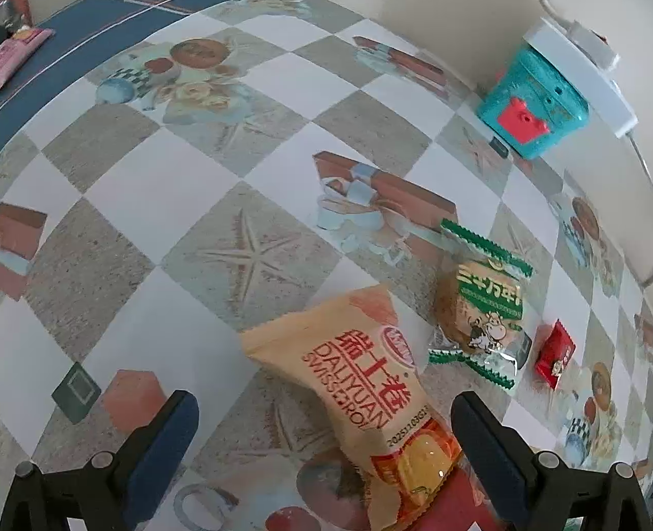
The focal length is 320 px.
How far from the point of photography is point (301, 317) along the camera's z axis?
115 mm

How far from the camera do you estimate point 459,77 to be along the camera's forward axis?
0.27 metres

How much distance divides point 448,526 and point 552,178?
1.032 feet

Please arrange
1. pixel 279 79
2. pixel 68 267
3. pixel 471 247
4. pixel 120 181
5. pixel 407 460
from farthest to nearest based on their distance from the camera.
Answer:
pixel 279 79 > pixel 471 247 > pixel 120 181 > pixel 68 267 > pixel 407 460

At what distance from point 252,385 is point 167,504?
0.228 ft

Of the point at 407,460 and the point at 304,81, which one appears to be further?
the point at 304,81

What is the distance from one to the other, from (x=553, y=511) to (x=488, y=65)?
35.6cm

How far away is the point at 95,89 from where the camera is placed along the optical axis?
0.512 ft

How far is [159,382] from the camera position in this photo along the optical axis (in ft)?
0.37

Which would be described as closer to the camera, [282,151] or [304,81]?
[282,151]

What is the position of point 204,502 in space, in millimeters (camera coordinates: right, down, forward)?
(-53, 99, 98)

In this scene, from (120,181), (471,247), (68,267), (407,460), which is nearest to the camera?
(407,460)

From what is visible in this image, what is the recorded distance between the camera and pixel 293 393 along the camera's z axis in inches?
4.97

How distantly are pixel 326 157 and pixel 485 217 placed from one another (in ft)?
0.37

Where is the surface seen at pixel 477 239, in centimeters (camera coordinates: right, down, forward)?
(8.7, -1.7, 16.7)

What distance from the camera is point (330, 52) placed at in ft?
0.73

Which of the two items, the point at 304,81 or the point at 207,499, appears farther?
the point at 304,81

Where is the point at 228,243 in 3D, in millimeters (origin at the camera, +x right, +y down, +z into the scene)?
(-46, -11, 142)

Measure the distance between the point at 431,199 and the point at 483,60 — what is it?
20.9 centimetres

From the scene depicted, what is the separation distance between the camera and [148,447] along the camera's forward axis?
2.54 inches

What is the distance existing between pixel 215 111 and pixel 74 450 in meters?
0.20

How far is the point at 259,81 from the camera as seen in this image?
18.8 centimetres

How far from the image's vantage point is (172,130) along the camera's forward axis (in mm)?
157
